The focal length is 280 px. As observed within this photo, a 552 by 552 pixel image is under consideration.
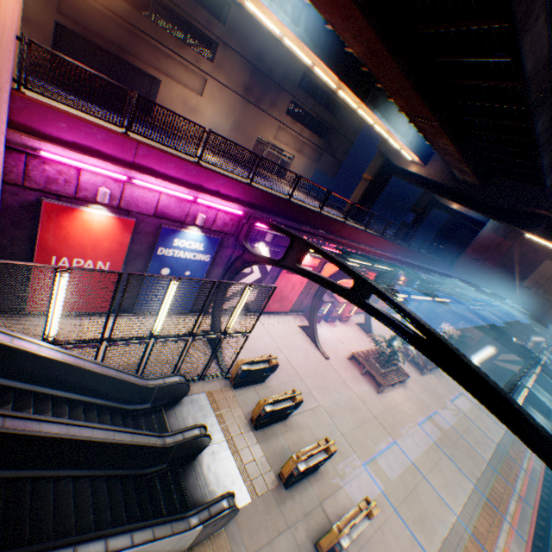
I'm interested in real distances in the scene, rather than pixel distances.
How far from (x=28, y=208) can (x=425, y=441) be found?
19.7 meters

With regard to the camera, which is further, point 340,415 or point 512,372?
point 512,372

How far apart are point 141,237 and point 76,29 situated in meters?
21.5

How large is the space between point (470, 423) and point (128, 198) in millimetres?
23411

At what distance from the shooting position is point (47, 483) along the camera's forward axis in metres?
5.34

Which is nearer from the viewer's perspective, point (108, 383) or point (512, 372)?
point (108, 383)

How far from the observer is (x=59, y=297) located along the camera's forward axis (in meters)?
6.04

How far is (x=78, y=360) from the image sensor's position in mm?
6867

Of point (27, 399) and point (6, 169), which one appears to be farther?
point (6, 169)

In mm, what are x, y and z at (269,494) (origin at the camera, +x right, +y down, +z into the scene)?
(-203, 6876, 8680)

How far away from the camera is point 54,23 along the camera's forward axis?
19625mm

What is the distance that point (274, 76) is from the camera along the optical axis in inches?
1160

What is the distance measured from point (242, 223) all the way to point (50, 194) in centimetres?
644

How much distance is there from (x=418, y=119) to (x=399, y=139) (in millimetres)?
6980

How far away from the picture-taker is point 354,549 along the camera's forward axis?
8477 mm

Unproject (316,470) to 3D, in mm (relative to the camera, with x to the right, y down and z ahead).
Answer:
(1506, 7151, 10148)

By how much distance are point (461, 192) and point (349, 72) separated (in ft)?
47.1

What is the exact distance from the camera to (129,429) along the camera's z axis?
652cm

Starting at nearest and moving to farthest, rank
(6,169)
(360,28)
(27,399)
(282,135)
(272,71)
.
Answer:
(27,399)
(6,169)
(360,28)
(272,71)
(282,135)

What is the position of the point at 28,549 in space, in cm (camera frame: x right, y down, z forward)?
(-318, 351, 354)

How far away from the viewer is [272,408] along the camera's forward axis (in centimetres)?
1001

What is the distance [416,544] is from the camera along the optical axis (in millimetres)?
9531

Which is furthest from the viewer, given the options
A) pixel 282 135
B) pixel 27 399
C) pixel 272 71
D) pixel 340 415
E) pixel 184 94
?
pixel 282 135
